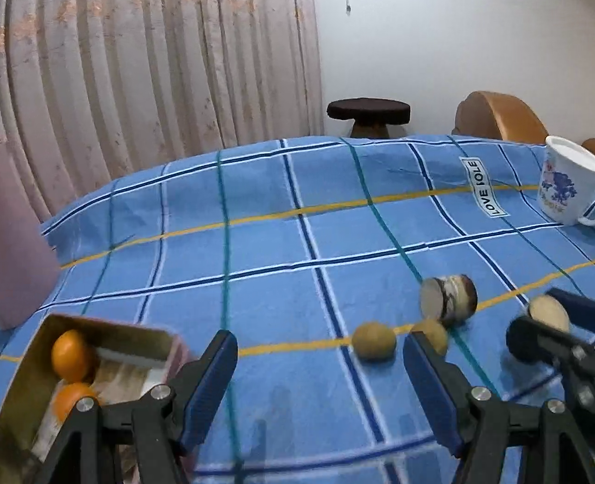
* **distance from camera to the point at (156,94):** 98.3 cm.
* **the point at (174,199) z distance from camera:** 31.0 cm.
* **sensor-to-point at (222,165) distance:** 31.8 cm.
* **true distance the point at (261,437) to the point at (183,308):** 12.5 cm.
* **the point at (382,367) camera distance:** 15.6 cm.
